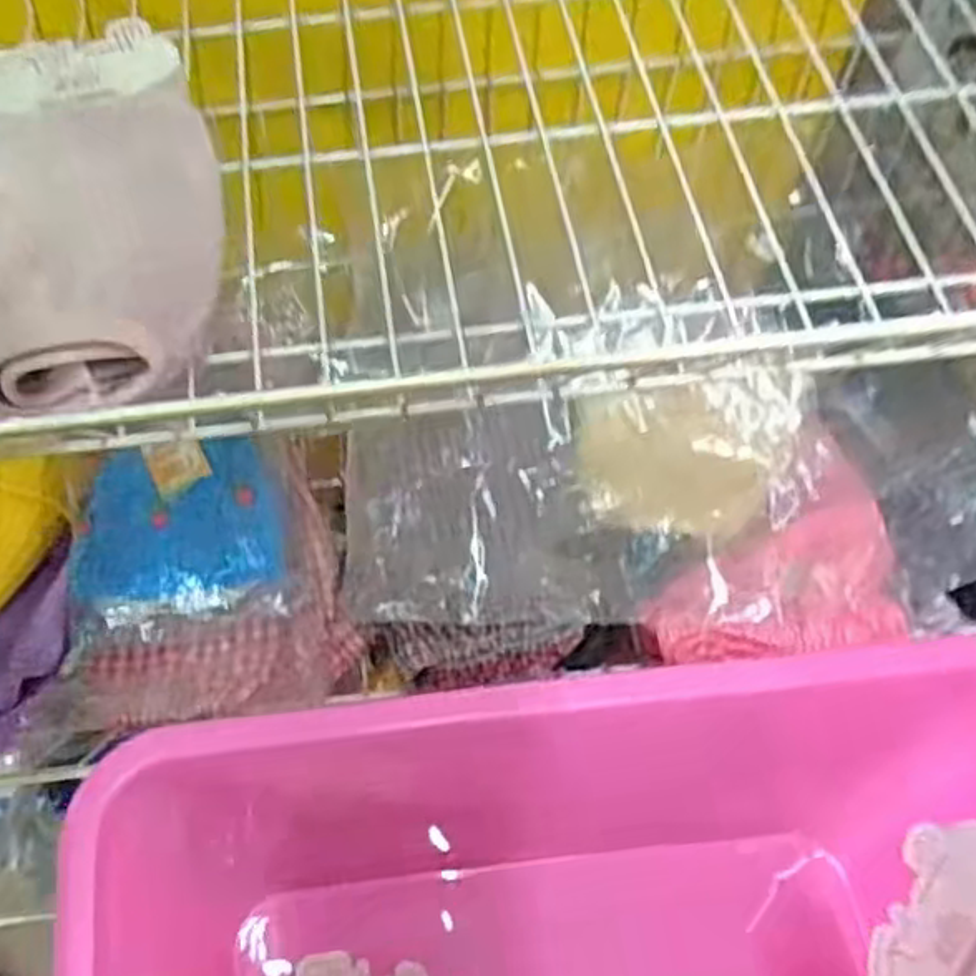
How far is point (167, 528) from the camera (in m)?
0.699
